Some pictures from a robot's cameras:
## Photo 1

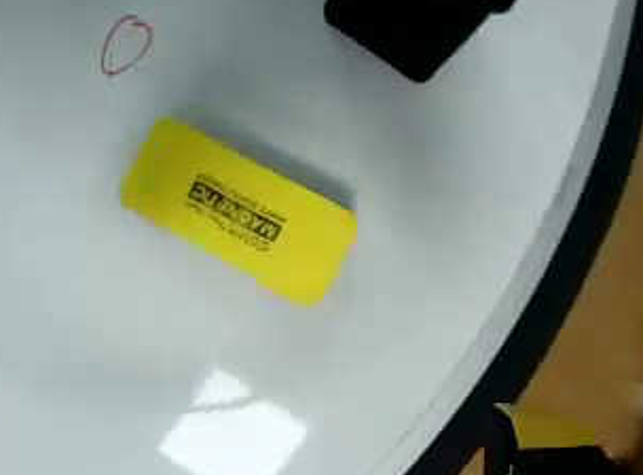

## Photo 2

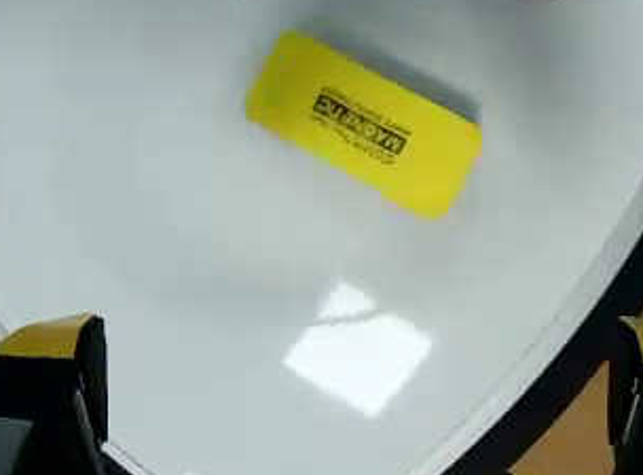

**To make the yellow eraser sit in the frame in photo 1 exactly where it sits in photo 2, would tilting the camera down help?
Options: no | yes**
yes

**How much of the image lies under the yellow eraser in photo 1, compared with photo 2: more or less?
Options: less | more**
less

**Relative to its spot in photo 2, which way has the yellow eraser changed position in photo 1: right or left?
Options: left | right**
left

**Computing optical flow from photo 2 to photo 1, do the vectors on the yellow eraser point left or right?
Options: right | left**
left

